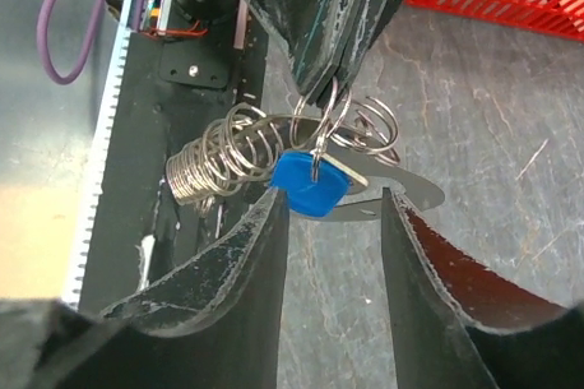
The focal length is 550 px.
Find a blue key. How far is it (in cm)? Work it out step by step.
Pixel: (300, 186)
Edge pixels: (275, 167), (340, 200)
Apparent size = √((340 − 275)² + (200 − 167)²) = 73 px
True size ≈ 2.1 cm
Depth = focal length × true size / apparent size = 550 × 2.1 / 73 = 15.8 cm
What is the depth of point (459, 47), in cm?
65.1
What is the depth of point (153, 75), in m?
0.554
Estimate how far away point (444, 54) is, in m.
0.643
